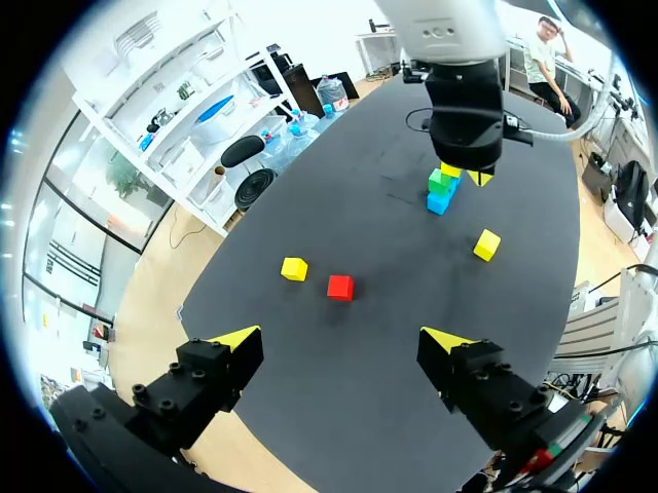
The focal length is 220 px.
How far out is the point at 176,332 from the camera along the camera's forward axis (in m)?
1.396

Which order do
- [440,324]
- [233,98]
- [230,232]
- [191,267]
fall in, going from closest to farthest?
[440,324], [230,232], [233,98], [191,267]

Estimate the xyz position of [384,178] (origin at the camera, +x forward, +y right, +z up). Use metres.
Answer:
(0.405, 0.089, 0.144)

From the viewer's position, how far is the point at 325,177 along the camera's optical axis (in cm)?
45.5

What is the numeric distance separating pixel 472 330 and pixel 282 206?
42.7 cm

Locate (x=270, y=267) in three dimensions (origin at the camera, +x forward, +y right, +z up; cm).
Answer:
(39.4, -12.9, -3.2)

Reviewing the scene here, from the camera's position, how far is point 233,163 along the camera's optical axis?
1137mm

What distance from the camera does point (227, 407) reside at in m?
0.061

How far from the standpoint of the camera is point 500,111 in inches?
4.58

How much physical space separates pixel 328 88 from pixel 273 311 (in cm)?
210.6

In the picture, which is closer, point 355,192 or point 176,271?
point 355,192

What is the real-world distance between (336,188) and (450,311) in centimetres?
31.3

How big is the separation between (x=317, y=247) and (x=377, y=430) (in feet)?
1.044

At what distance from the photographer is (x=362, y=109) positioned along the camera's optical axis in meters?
0.553

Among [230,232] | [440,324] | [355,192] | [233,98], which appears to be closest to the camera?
[440,324]

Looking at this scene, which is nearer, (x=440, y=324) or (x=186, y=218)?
(x=440, y=324)

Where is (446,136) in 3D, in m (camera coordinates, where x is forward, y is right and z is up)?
(0.146, 0.090, 0.096)

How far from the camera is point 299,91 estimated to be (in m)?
1.525

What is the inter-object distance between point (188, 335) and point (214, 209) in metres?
1.277

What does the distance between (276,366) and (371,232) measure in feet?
0.903

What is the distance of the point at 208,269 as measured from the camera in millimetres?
449

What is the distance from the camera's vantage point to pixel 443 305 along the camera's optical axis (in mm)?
274
